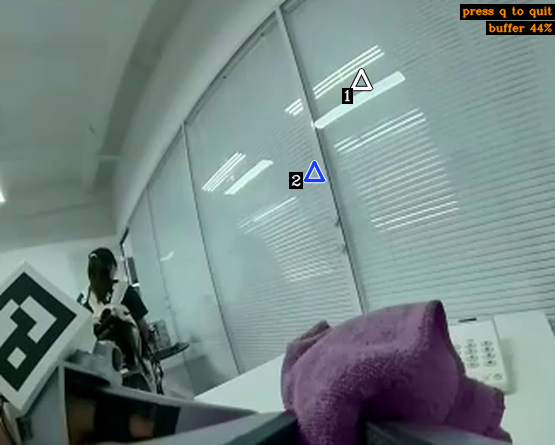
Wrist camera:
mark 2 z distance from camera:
108.4cm
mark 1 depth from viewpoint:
92.8cm
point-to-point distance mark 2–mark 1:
40.8cm
